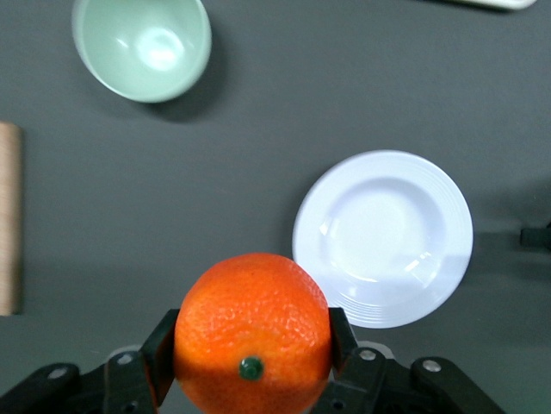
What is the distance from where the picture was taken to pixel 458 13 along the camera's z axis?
1.326 feet

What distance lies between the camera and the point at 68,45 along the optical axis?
15.36 inches

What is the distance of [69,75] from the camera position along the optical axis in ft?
1.293

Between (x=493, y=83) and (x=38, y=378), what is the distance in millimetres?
514

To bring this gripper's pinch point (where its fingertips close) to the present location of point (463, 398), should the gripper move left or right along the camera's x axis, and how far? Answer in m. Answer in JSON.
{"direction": "right", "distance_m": 0.061}

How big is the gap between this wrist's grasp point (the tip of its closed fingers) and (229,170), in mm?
281

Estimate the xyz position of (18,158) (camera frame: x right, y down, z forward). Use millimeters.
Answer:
(-312, -63, 397)

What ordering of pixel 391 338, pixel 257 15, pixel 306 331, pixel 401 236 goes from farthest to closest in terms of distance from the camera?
pixel 391 338, pixel 401 236, pixel 257 15, pixel 306 331

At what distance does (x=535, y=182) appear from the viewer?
0.439 meters

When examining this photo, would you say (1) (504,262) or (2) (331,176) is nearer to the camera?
(2) (331,176)

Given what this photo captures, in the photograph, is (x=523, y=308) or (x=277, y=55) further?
(x=523, y=308)

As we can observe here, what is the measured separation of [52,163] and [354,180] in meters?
0.369

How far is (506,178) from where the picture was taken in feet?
1.430

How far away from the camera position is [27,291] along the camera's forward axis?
42.7 centimetres

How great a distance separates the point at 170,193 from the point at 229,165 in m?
0.083

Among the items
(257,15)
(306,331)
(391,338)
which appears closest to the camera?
(306,331)

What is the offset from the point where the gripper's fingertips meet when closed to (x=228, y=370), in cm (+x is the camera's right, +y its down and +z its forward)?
(-0.8, -0.4, -4.3)

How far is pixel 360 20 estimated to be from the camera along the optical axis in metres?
0.400

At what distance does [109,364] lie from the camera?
0.360ft

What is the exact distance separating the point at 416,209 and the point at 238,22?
31.5cm

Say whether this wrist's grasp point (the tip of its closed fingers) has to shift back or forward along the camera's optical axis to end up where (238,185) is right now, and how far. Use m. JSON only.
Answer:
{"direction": "forward", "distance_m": 0.256}

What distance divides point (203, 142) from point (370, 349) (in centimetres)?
34.6

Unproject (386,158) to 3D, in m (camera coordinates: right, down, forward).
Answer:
(0.129, -0.062, 0.398)

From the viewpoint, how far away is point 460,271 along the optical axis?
425 millimetres

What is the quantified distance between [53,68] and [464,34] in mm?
499

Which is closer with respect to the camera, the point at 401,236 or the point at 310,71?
the point at 310,71

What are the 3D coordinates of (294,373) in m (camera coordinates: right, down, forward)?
(0.006, 0.060, 0.122)
